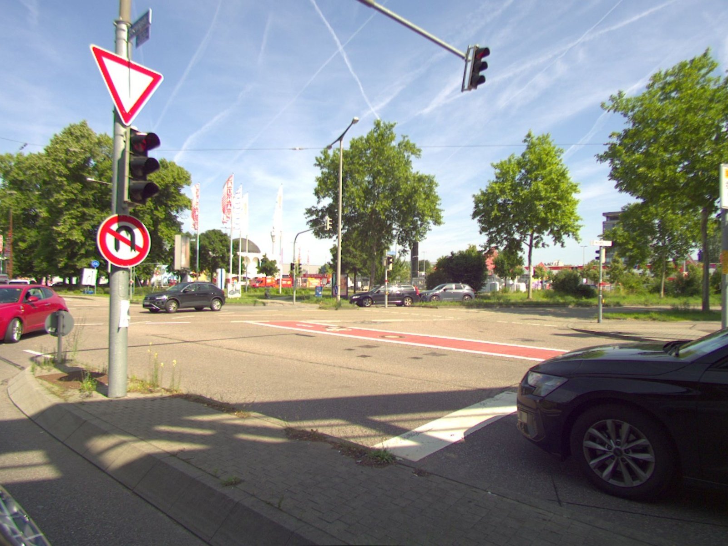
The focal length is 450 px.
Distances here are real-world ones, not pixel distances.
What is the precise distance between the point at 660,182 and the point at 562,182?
17032mm

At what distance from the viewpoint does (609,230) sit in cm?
4596

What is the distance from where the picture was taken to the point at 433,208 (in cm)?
3749

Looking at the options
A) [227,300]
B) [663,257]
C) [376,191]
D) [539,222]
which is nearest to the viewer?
[227,300]

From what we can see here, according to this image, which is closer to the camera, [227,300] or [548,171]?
[227,300]

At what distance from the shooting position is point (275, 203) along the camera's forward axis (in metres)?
49.6

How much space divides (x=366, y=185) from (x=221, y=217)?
1588cm

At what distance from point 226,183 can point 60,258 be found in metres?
28.9

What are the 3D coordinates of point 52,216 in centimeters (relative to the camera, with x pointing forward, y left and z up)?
(5729, 3971, 699)

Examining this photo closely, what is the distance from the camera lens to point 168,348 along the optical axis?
34.7 feet

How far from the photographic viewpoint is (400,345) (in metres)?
11.6

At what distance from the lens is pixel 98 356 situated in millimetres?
9063

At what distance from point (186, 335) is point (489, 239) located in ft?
121

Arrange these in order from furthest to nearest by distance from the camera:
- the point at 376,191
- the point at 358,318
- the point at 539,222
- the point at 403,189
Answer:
the point at 539,222 → the point at 376,191 → the point at 403,189 → the point at 358,318

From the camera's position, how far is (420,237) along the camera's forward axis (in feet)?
130

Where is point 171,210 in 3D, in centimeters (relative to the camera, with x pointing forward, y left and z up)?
(5969, 2543, 801)

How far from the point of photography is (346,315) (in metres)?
22.4

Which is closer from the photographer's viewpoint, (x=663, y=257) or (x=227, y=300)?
(x=227, y=300)

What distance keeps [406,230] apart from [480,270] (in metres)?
11.1

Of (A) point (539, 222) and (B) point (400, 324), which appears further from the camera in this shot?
(A) point (539, 222)

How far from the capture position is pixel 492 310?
2674 centimetres

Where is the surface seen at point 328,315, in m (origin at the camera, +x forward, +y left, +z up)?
(23.01, 1.81, -2.07)

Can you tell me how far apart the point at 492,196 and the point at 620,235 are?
1556 centimetres
